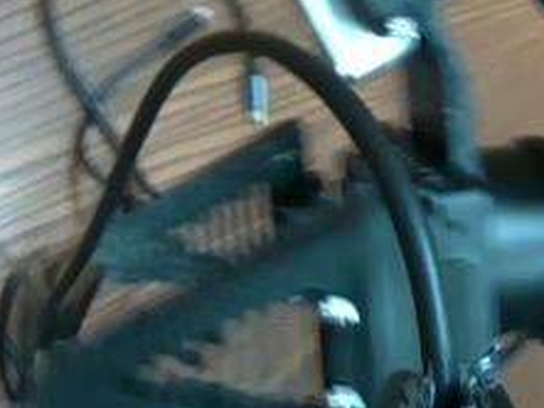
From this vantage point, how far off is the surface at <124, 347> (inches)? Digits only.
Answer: 7.2
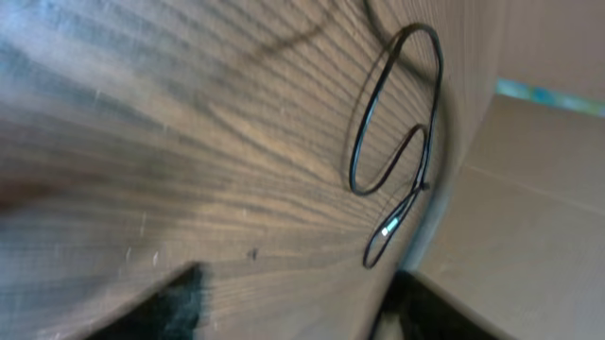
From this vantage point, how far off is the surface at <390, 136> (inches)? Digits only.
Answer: 11.7
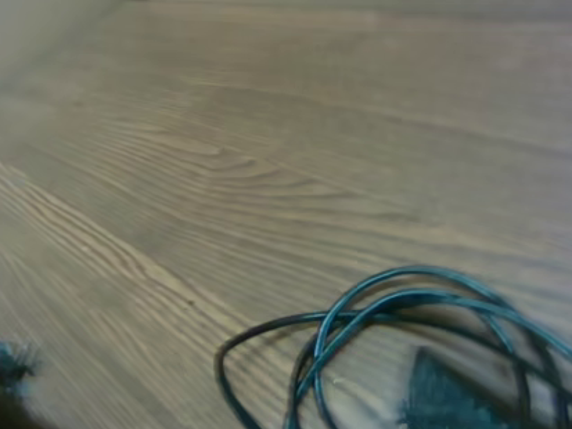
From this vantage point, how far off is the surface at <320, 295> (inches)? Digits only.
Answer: 11.4
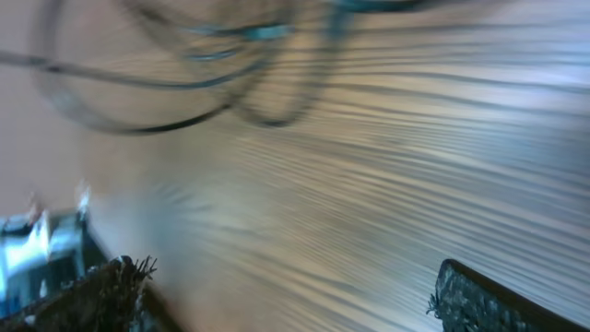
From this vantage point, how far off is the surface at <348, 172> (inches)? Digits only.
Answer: 7.3
